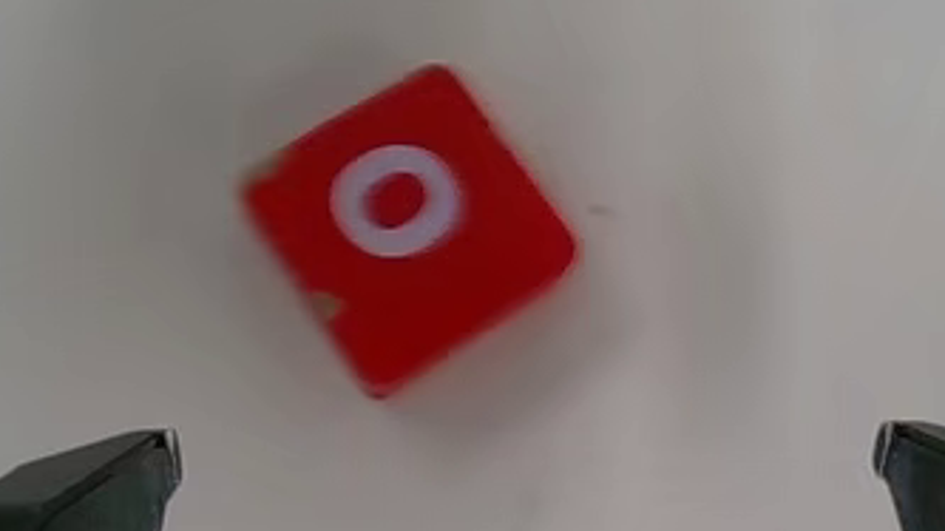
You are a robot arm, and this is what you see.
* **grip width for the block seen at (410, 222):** 4 cm
